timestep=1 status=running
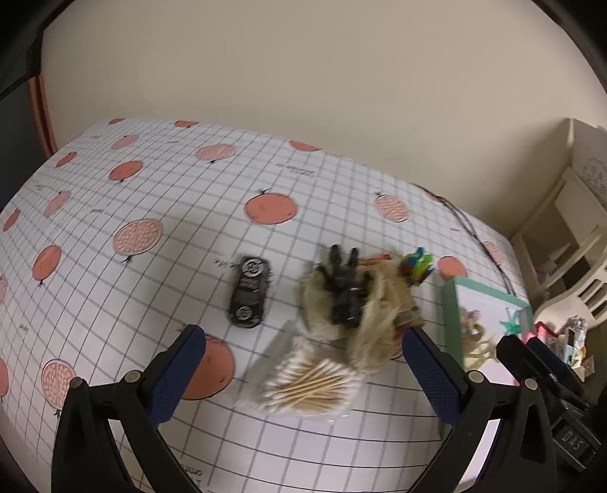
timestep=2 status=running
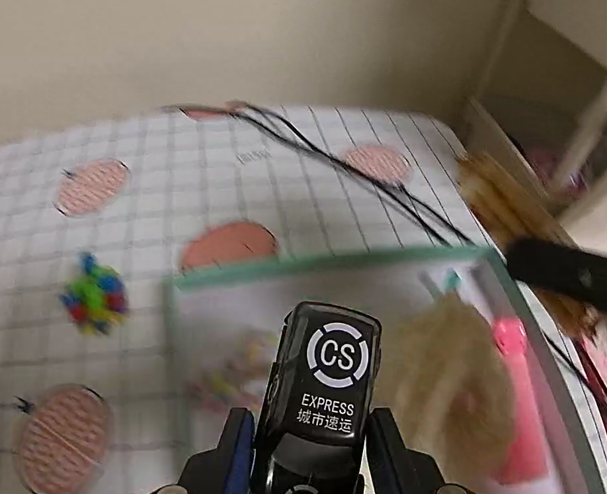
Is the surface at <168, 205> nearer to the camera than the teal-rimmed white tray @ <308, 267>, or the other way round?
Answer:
Depth-wise, of the teal-rimmed white tray @ <308, 267> and the surface at <168, 205>, the nearer is the teal-rimmed white tray @ <308, 267>.
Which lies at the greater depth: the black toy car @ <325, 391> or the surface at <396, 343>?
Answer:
Measured from the camera, the farther of the black toy car @ <325, 391> and the surface at <396, 343> is the surface at <396, 343>.
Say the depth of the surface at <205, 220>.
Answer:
Relative to the camera, the surface at <205, 220> sits at a depth of 30.1 cm.
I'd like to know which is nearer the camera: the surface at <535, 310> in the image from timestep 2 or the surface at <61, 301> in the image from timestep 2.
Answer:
Of the surface at <535, 310> in the image from timestep 2 and the surface at <61, 301> in the image from timestep 2, the camera is closer to the surface at <61, 301> in the image from timestep 2.
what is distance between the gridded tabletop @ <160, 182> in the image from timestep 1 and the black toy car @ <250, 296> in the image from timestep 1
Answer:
From the gridded tabletop @ <160, 182> in the image from timestep 1 to the black toy car @ <250, 296> in the image from timestep 1 it is 25.0 cm.
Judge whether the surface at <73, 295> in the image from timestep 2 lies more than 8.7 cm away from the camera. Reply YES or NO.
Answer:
YES
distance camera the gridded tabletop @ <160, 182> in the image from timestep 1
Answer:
The gridded tabletop @ <160, 182> in the image from timestep 1 is at a depth of 29.6 cm.
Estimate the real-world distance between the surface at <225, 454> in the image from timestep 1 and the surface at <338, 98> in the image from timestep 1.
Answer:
Straight-line distance, the surface at <225, 454> in the image from timestep 1 to the surface at <338, 98> in the image from timestep 1: 57.6 cm.
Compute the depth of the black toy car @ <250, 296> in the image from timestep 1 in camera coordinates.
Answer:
The camera sees the black toy car @ <250, 296> in the image from timestep 1 at a depth of 20.2 cm.
